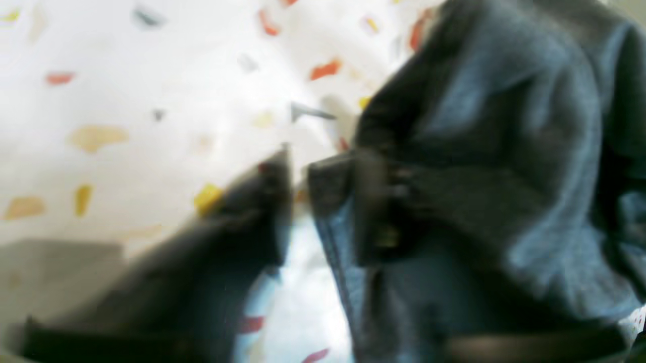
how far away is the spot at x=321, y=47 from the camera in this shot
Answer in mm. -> approx. 109 millimetres
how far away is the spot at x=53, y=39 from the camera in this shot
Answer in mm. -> approx. 72 millimetres
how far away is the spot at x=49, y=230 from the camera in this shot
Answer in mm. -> approx. 70 millimetres
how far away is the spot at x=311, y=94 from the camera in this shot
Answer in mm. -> approx. 106 millimetres
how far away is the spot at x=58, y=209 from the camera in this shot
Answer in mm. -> approx. 71 millimetres
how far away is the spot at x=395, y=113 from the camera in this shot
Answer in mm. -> approx. 112 millimetres
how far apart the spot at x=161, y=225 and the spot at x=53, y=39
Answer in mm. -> approx. 57 millimetres
